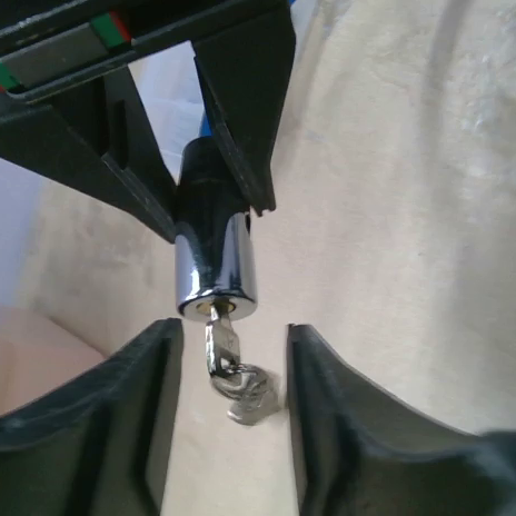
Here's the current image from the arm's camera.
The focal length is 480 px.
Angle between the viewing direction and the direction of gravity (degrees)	47
